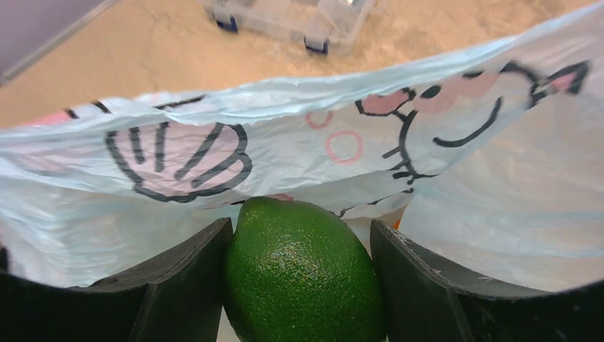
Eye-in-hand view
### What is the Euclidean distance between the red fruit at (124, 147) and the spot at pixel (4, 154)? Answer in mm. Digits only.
Not visible.

